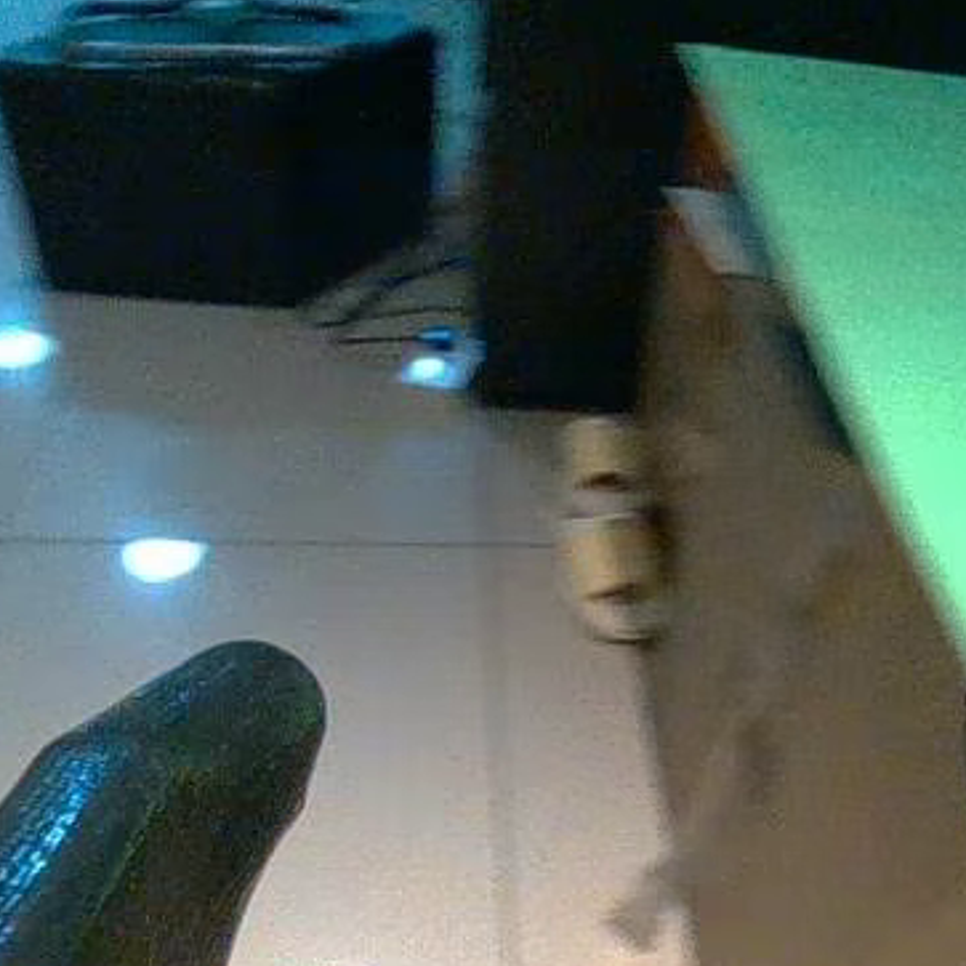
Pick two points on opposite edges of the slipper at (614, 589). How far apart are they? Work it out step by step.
Real size ≈ 13.1 cm
Edge pixels: (604, 518), (622, 639)
Size in pixels = √((622 - 604)² + (639 - 518)²) = 122 px
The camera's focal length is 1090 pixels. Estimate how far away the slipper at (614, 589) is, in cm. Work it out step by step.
Distance from the camera = focal length · real size / size in pixels = 1090 · 13.1 / 122 = 117.0 cm
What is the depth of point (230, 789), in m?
0.08
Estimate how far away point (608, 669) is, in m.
1.08
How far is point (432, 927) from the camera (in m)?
0.89
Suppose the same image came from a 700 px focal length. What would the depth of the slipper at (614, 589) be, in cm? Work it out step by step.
Distance from the camera = focal length · real size / size in pixels = 700 · 13.1 / 122 = 75.2 cm
